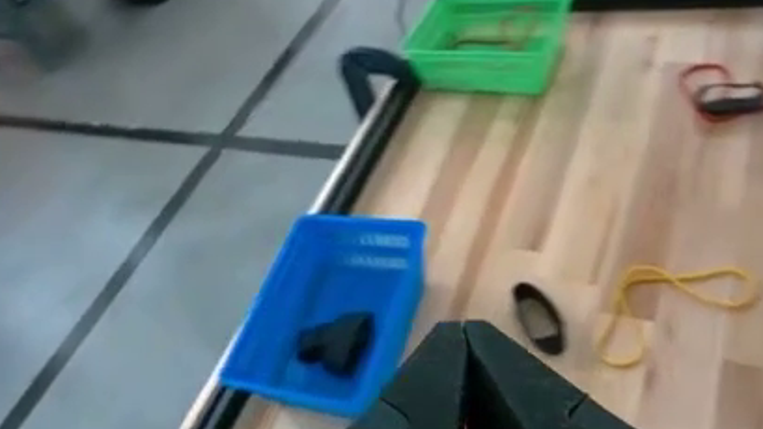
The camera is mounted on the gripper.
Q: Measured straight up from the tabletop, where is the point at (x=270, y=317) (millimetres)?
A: 43 mm
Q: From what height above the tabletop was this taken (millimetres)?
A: 386 mm
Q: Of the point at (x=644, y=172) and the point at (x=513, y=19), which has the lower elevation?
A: the point at (x=644, y=172)
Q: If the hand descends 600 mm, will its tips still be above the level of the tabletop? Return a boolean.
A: false
